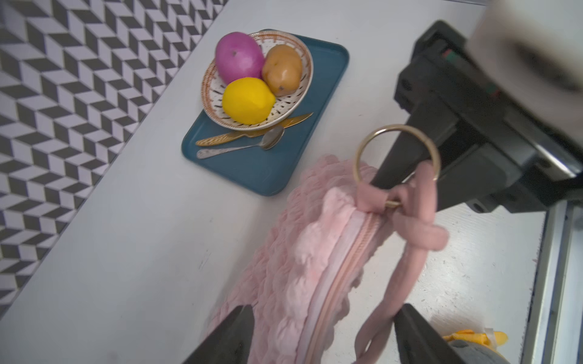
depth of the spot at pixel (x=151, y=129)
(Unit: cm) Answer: 41.3 cm
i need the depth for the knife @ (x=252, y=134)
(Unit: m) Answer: 0.342 m
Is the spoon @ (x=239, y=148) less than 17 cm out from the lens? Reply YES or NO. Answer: NO
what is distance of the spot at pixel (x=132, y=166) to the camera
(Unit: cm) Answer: 39.1 cm
